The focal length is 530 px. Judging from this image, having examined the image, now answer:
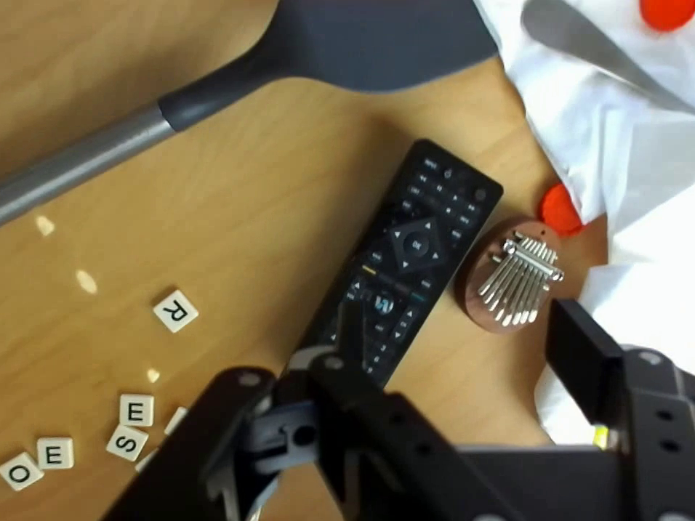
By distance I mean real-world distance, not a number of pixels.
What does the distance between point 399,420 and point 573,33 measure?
0.892ft

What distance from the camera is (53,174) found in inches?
10.70

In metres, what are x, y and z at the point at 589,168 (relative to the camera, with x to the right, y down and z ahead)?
(0.139, -0.053, 0.303)

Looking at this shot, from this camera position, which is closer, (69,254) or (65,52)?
(65,52)

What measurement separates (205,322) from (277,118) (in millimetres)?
124

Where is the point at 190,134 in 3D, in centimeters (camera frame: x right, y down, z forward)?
(-8.4, -6.8, 28.9)

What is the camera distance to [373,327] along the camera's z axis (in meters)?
0.290

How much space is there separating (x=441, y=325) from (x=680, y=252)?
144 mm

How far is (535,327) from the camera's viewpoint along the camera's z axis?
0.329 metres

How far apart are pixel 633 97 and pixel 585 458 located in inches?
10.60

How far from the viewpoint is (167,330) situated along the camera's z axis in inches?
12.31

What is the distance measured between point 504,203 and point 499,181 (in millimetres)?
14

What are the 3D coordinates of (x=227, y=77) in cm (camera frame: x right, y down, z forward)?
(-5.8, -8.8, 26.0)

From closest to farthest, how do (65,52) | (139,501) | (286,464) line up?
(139,501) < (286,464) < (65,52)

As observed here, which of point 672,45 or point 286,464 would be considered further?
point 672,45

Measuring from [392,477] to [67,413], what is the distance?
11.76 inches

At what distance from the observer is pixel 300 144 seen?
11.59 inches

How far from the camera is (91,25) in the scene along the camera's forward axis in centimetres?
27.5

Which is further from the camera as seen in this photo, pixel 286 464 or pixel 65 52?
pixel 65 52

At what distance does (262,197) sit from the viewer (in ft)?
0.981

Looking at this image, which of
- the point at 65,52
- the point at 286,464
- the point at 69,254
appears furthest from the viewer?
the point at 69,254

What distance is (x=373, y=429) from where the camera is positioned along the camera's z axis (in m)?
0.091

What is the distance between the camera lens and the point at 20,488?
327 mm
